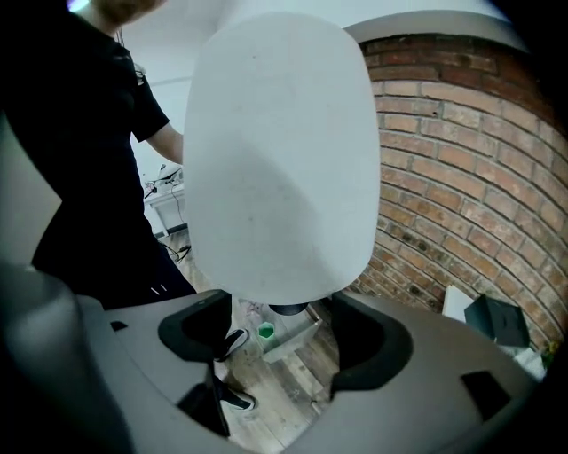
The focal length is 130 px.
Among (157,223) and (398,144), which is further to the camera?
(157,223)

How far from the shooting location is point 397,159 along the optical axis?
0.331 metres

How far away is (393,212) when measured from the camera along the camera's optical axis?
0.398 metres

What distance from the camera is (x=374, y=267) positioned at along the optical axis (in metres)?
0.526

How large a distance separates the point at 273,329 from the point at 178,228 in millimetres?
2156

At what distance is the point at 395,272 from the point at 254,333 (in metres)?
0.676

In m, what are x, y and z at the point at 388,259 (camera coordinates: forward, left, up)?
(0.459, -0.430, -0.137)

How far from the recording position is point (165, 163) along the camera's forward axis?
1238mm

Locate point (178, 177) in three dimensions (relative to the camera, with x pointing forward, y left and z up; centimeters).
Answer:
(132.0, 123.1, 57.1)

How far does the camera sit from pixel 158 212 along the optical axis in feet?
5.102

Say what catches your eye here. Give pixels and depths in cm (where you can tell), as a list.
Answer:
- green cup (265, 332): 47.9 cm
- shade (280, 152)

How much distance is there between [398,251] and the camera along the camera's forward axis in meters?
0.415

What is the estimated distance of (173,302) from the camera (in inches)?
1.98

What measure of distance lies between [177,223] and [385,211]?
2.448 metres

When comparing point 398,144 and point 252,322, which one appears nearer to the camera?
point 398,144

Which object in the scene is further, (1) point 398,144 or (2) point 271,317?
(2) point 271,317

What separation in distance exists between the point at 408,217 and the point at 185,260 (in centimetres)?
191.8

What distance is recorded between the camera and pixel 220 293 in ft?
0.241
